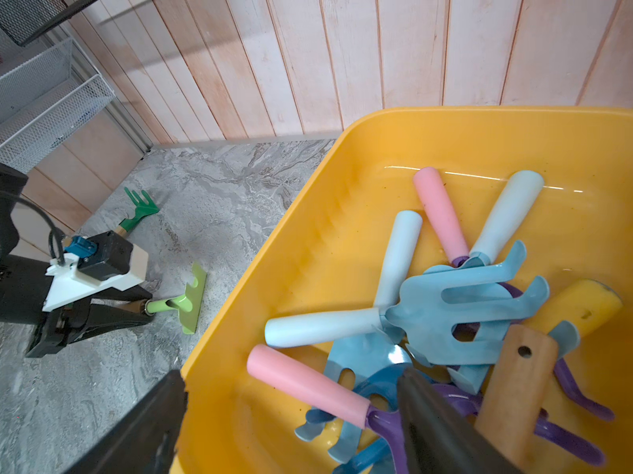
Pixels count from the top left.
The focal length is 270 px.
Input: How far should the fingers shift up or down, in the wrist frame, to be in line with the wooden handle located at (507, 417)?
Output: down 5.9 centimeters
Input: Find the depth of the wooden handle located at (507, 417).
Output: ~14.3 centimeters
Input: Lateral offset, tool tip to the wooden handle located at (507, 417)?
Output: right 11.5 centimeters
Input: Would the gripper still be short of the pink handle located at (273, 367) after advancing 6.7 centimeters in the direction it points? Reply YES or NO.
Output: YES
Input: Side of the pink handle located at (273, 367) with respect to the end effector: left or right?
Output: left
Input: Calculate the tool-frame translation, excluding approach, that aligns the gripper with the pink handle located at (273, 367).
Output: left 1.8 centimeters / down 9.8 centimeters
